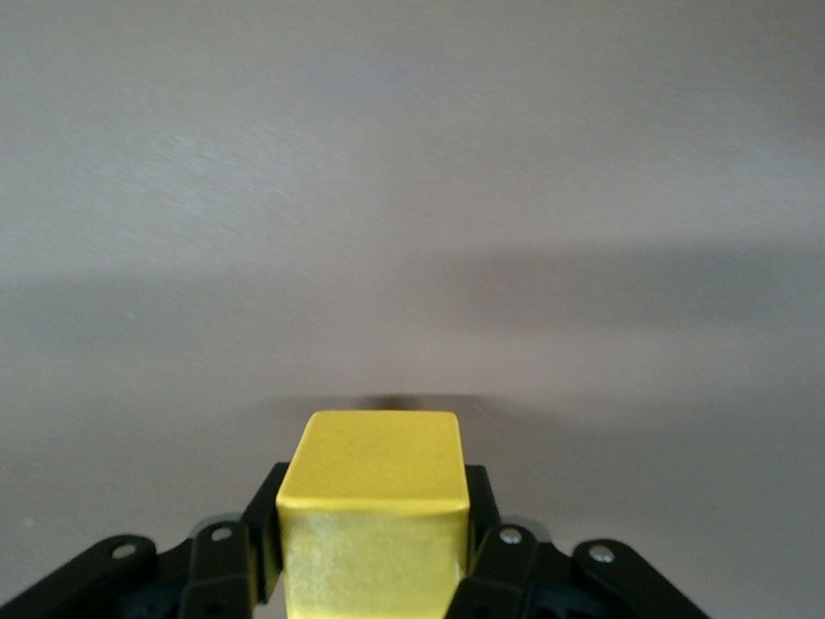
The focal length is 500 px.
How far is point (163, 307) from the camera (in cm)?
20.0
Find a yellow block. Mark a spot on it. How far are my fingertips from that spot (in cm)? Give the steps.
Where the fingertips would meet: pixel (382, 493), depth ≈ 16.4 cm
Yellow block: pixel (374, 499), depth ≈ 12.2 cm
Ahead = object depth - fingertip depth = 12.2 - 16.4 = -4.2 cm
Right of the fingertips ≈ 0.1 cm
Down from the fingertips ≈ -1.4 cm
Distance = sqrt(ahead^2 + right^2 + down^2) = sqrt((-4.2)^2 + 0.1^2 + (-1.4)^2) = 4.4 cm
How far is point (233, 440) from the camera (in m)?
0.207
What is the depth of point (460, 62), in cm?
17.5
